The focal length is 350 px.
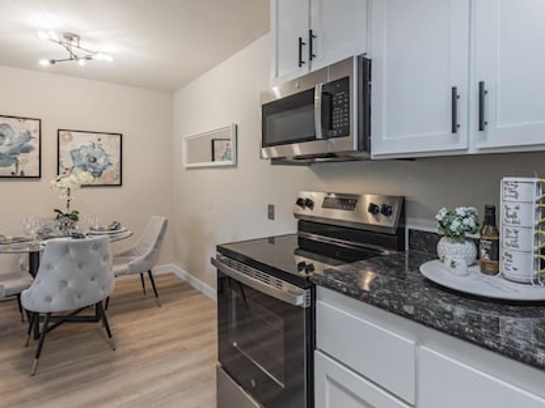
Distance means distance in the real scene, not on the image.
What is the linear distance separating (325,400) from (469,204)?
940 mm

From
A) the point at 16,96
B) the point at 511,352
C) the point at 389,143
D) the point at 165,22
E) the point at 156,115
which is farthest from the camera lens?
the point at 156,115

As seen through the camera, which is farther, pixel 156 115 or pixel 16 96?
pixel 156 115

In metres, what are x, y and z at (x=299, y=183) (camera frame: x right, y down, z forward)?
(0.19, -0.15, 2.36)

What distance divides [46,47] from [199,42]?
1391mm

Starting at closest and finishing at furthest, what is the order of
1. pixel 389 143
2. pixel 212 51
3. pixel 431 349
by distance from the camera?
1. pixel 431 349
2. pixel 389 143
3. pixel 212 51

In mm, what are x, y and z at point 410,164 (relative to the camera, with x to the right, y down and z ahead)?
(663, -195, 1596)

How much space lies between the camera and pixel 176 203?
4.64 meters

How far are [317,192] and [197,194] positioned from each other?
224 centimetres

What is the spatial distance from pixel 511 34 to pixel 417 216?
85 centimetres

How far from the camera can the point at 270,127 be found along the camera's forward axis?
1.85 meters

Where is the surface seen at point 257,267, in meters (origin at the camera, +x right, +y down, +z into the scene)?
(-0.06, 0.27, 1.54)

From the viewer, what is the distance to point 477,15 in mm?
1003

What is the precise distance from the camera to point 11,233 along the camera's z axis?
3809mm

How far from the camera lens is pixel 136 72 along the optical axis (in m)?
3.81

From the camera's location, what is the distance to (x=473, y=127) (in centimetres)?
105

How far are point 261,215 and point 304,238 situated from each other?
804 mm

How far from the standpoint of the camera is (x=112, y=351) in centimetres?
271

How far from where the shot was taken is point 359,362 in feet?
3.65

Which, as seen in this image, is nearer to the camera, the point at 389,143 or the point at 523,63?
the point at 523,63

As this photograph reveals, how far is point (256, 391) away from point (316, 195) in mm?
1061

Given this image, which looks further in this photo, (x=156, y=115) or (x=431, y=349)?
(x=156, y=115)

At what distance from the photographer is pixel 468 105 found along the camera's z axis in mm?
1053
